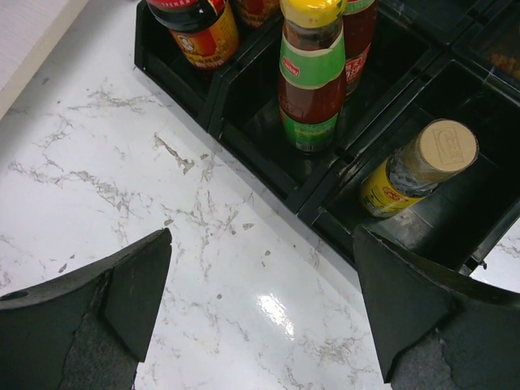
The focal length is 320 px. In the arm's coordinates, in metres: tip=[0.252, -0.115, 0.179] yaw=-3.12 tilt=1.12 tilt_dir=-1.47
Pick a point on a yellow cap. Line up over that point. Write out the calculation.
Yellow cap: at (309, 14)
Spot straight below the gripper: (292, 254)
Gap right in the image ≈ 0.027 m
Gap up in the image ≈ 0.101 m
Image right, in the arm's axes = (cos(yaw), sin(yaw)) = (cos(-3.12), sin(-3.12)) = (-1.000, -0.022)
Image up, in the arm's axes = (-sin(yaw), cos(yaw)) = (0.022, -1.000)
Move = gap right × image right + gap up × image up = 0.027 × (-1.000, -0.022) + 0.101 × (0.022, -1.000) = (-0.025, -0.102) m
Goal = tip + move = (0.252, -0.115) + (-0.025, -0.102) = (0.227, -0.217) m
Length of the move = √((-0.025)² + (-0.102)²) = 0.105 m
Lined up to begin with (within 0.02 m)? 0.105 ≥ 0.02, so no
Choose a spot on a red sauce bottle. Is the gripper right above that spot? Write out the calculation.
Red sauce bottle: at (360, 15)
Spot straight below the gripper: (292, 254)
Gap right in the image ≈ 0.061 m
Gap up in the image ≈ 0.151 m
Image right, in the arm's axes = (cos(yaw), sin(yaw)) = (cos(-3.12), sin(-3.12)) = (-1.000, -0.022)
Image up, in the arm's axes = (-sin(yaw), cos(yaw)) = (0.022, -1.000)
Move = gap right × image right + gap up × image up = 0.061 × (-1.000, -0.022) + 0.151 × (0.022, -1.000) = (-0.058, -0.152) m
Goal = tip + move = (0.252, -0.115) + (-0.058, -0.152) = (0.194, -0.267) m
Length of the move = √((-0.058)² + (-0.152)²) = 0.163 m
Lined up (within 0.02 m)? 0.163 ≥ 0.02, so no
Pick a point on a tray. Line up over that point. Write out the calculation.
Tray: at (452, 227)
Spot straight below the gripper: (292, 254)
Gap right in the image ≈ 0.148 m
Gap up in the image ≈ 0.021 m
Image right, in the arm's axes = (cos(yaw), sin(yaw)) = (cos(-3.12), sin(-3.12)) = (-1.000, -0.022)
Image up, in the arm's axes = (-sin(yaw), cos(yaw)) = (0.022, -1.000)
Move = gap right × image right + gap up × image up = 0.148 × (-1.000, -0.022) + 0.021 × (0.022, -1.000) = (-0.148, -0.024) m
Goal = tip + move = (0.252, -0.115) + (-0.148, -0.024) = (0.104, -0.139) m
Length of the move = √((-0.148)² + (-0.024)²) = 0.150 m
Lined up to begin with (within 0.02 m)? 0.150 ≥ 0.02, so no
